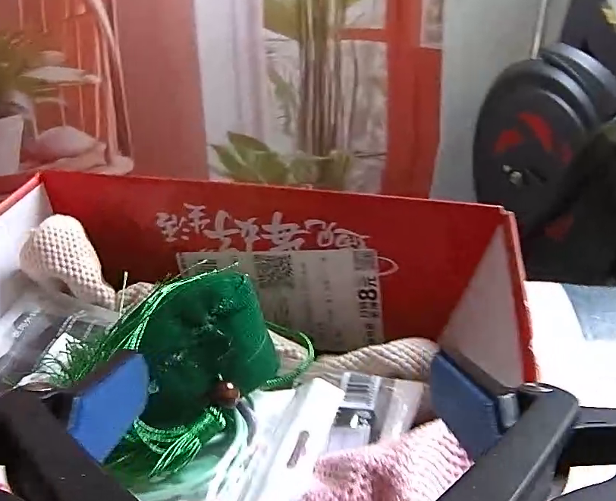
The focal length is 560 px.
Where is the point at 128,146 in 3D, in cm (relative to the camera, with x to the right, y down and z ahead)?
(-27.3, -15.7, 83.2)

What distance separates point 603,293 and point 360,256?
27.5 cm

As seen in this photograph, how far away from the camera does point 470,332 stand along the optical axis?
1.039 ft

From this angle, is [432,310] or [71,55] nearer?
[432,310]

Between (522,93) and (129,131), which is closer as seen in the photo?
(129,131)

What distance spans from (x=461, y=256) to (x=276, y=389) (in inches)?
5.77

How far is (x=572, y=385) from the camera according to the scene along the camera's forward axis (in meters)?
0.376

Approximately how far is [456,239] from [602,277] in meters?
0.822

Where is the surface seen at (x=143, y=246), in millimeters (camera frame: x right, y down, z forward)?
(-116, -2, 392)

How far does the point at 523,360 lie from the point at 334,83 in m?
0.724

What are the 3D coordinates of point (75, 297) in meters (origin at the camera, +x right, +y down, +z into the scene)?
(-0.150, 0.031, 0.348)

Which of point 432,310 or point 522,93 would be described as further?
point 522,93

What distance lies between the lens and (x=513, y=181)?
1.179 meters

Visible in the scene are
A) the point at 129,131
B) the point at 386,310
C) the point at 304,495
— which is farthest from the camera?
the point at 129,131

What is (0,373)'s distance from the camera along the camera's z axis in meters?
0.291

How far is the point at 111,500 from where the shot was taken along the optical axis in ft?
0.207

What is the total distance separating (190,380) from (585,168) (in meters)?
0.928

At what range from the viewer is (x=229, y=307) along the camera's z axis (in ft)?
0.764

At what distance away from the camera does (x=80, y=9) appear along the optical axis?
703 mm

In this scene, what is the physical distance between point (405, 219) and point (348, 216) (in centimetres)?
3.5

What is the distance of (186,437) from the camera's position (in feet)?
0.694

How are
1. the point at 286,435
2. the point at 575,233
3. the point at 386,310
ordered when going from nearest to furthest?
the point at 286,435, the point at 386,310, the point at 575,233

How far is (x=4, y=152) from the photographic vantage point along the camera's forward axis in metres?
0.771
